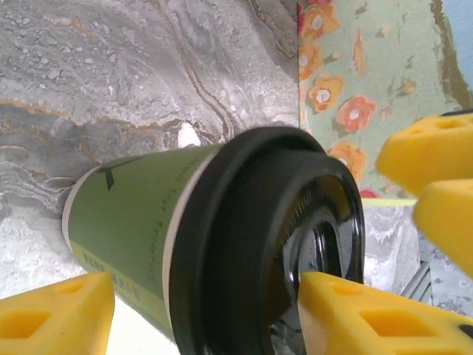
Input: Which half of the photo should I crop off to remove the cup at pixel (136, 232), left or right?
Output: left
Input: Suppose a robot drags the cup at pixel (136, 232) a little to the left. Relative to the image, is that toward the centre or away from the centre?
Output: away from the centre
